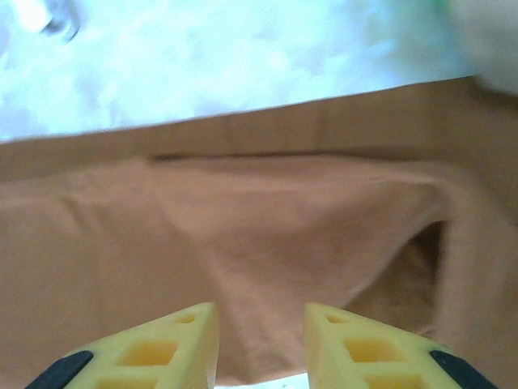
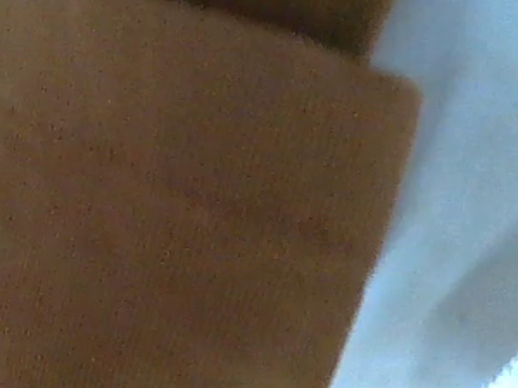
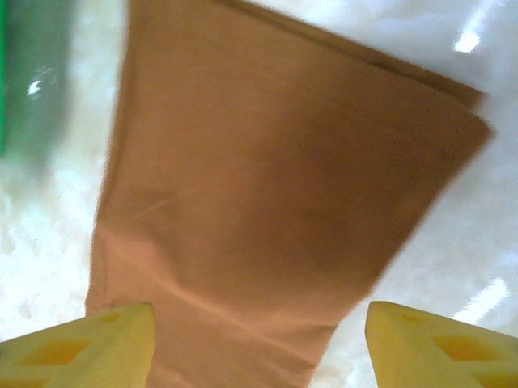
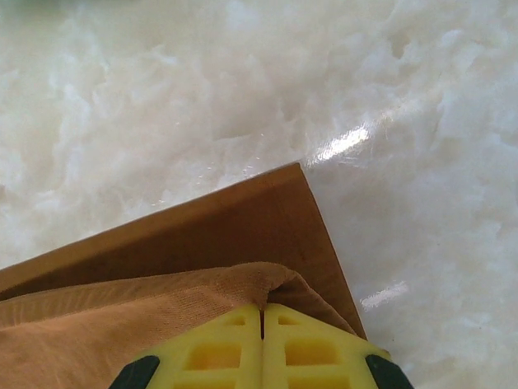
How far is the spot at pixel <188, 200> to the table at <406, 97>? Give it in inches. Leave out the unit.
5.6
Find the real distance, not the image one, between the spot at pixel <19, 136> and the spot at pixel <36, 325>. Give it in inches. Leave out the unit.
4.9
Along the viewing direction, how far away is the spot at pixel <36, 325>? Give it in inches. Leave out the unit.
8.2
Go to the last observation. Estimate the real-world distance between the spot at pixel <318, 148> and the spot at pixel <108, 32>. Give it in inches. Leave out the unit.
5.7
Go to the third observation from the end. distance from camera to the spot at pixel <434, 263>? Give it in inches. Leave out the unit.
3.9
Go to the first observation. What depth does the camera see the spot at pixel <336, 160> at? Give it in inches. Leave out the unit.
9.5
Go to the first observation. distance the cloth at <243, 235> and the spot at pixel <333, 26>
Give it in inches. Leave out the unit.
6.8
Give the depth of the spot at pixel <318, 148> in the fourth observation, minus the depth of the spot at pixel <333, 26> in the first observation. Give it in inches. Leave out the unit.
-2.0
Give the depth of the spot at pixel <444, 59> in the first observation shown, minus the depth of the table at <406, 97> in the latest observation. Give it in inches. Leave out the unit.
1.7
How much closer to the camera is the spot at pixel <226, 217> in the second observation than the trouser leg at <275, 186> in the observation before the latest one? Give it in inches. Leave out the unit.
3.3
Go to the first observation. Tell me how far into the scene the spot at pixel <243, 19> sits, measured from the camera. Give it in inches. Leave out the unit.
10.2
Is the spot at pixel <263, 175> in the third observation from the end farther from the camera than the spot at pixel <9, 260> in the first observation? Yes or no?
No
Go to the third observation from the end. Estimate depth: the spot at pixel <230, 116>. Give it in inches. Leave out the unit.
3.4
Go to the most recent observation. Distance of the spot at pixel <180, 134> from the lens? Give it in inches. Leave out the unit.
7.8
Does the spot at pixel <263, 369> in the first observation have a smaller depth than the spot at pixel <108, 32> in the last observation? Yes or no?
No
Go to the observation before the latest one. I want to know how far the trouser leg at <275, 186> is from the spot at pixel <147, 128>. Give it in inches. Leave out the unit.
3.6
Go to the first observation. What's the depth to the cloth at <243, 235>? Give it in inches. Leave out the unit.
9.8
